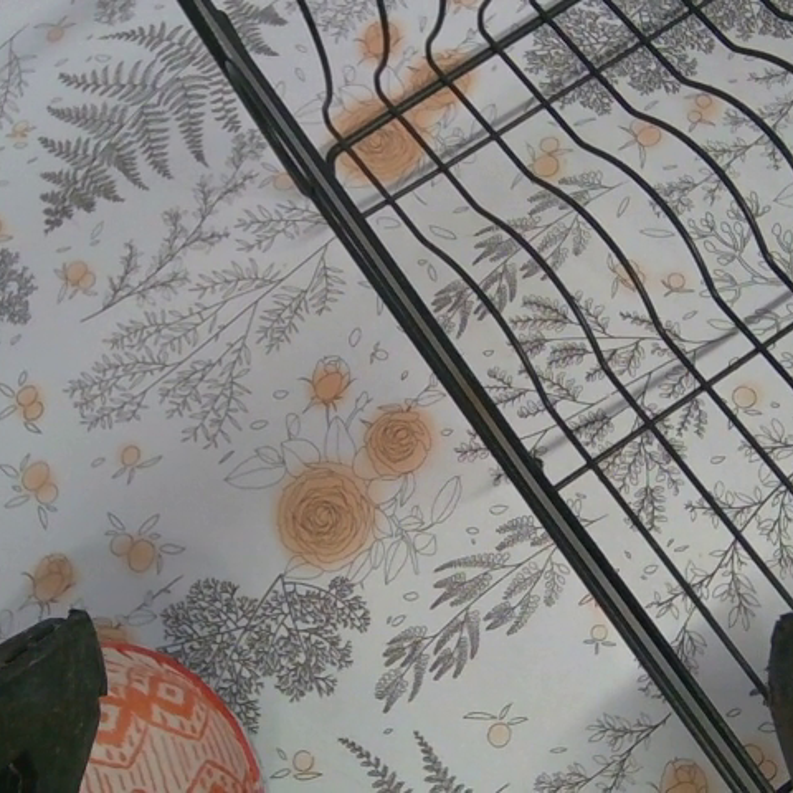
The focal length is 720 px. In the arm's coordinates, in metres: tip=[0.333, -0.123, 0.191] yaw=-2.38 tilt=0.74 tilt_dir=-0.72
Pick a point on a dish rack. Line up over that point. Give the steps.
Dish rack: at (607, 42)
Going straight down, the gripper lands at: (476, 626)
Gap right in the image: about 0.070 m
Gap up in the image: about 0.258 m
Image right, in the arm's axes = (cos(yaw), sin(yaw)) = (cos(-2.38), sin(-2.38)) = (-0.724, -0.690)
Image up, in the arm's axes = (-sin(yaw), cos(yaw)) = (0.690, -0.724)
Move = gap right * image right + gap up * image up = 0.070 * (-0.724, -0.690) + 0.258 * (0.690, -0.724) = (0.127, -0.235) m
Goal = tip + move = (0.333, -0.123) + (0.127, -0.235) = (0.460, -0.358) m
Distance to move = sqrt(0.127^2 + (-0.235)^2) = 0.267 m
Lined up already (within 0.02 m)? 0.267 >= 0.02, so no
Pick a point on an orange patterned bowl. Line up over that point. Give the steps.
Orange patterned bowl: at (169, 742)
Going straight down, the gripper lands at: (476, 626)
Gap right in the image: about -0.113 m
Gap up in the image: about -0.039 m
Image right, in the arm's axes = (cos(yaw), sin(yaw)) = (cos(-2.38), sin(-2.38)) = (-0.724, -0.690)
Image up, in the arm's axes = (-sin(yaw), cos(yaw)) = (0.690, -0.724)
Move = gap right * image right + gap up * image up = -0.113 * (-0.724, -0.690) + (-0.039) * (0.690, -0.724) = (0.055, 0.106) m
Goal = tip + move = (0.333, -0.123) + (0.055, 0.106) = (0.388, -0.017) m
Distance to move = sqrt(0.055^2 + 0.106^2) = 0.119 m
Lined up already (within 0.02 m)? 0.119 >= 0.02, so no
